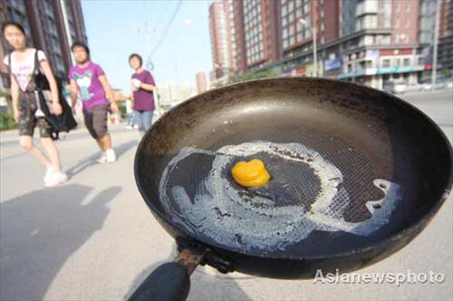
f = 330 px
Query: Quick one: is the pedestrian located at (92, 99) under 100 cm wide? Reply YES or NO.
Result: YES
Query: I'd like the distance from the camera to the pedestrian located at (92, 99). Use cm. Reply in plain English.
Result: In camera coordinates, the pedestrian located at (92, 99) has a depth of 435.7 cm.
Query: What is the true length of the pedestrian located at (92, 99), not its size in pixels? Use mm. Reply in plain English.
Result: Based on the photo, the length of the pedestrian located at (92, 99) is estimated at 1670 mm.
